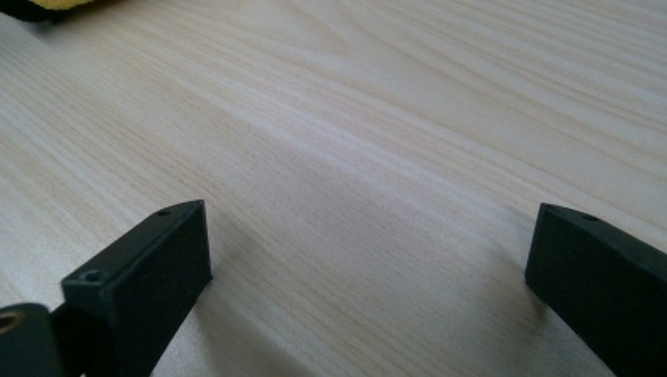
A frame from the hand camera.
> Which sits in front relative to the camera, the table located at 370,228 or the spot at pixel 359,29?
the table located at 370,228
